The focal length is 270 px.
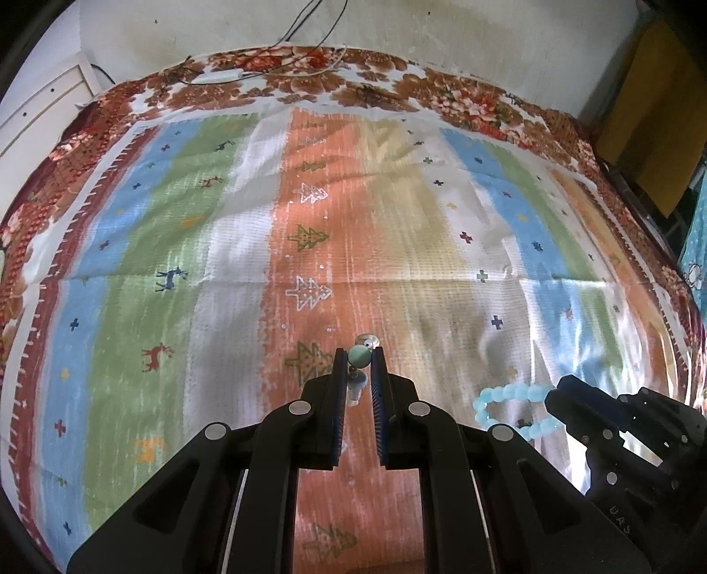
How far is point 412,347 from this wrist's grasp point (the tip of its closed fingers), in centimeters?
11.6

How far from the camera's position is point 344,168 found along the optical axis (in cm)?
35.9

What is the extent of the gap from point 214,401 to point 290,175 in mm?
286

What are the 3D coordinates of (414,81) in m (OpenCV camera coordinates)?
(0.161, -0.602, 0.595)

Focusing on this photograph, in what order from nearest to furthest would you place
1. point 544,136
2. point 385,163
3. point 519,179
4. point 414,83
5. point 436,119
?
point 385,163, point 519,179, point 436,119, point 414,83, point 544,136

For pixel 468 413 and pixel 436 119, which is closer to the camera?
pixel 468 413

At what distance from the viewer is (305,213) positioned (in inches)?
11.73

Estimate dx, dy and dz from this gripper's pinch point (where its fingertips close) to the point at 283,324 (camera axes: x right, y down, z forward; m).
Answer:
(-0.064, -0.006, 0.096)

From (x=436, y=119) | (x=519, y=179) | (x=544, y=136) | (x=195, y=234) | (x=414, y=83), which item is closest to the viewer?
(x=195, y=234)

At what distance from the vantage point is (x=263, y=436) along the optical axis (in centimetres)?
6.4

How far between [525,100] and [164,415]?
1.294 meters

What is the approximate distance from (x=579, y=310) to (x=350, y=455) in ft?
1.191

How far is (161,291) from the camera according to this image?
8.46 inches

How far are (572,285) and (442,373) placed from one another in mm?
284

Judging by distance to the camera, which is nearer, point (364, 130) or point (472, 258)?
point (472, 258)

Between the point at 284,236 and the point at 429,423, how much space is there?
0.249 meters

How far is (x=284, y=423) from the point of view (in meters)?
0.071

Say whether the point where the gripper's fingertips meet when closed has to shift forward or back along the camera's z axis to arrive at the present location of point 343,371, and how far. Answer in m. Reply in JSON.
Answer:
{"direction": "back", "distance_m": 0.028}

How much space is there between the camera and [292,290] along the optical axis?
24.6 centimetres

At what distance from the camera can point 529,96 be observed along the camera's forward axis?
0.706 m

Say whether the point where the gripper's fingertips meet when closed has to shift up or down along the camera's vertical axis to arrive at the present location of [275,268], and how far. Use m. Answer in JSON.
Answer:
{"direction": "up", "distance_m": 0.057}

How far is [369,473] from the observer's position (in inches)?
6.78

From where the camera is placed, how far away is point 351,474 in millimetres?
170

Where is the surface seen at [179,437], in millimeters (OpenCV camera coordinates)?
(-139, 113, 154)

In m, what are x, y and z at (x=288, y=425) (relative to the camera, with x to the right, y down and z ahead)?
(-0.020, 0.039, 0.070)

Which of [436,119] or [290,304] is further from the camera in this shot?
[436,119]

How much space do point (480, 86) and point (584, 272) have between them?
29.29 inches
